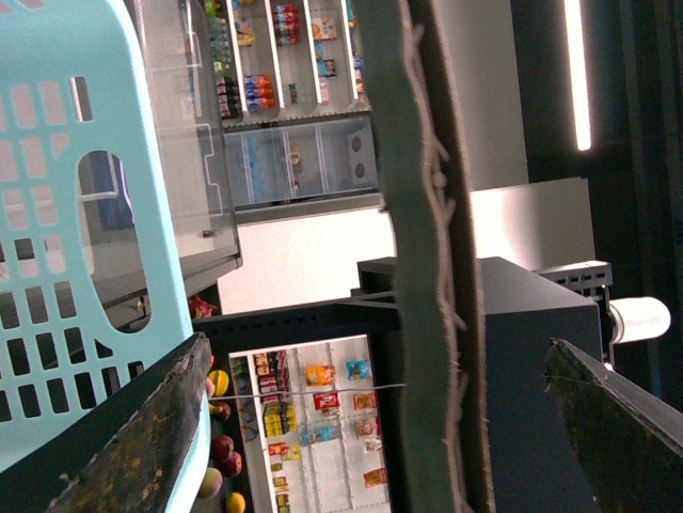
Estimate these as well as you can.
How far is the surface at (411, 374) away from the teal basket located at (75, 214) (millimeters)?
Somewhere around 235 millimeters.

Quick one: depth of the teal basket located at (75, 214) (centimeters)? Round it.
Maybe 24 centimeters.

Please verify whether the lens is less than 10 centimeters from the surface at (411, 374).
Yes

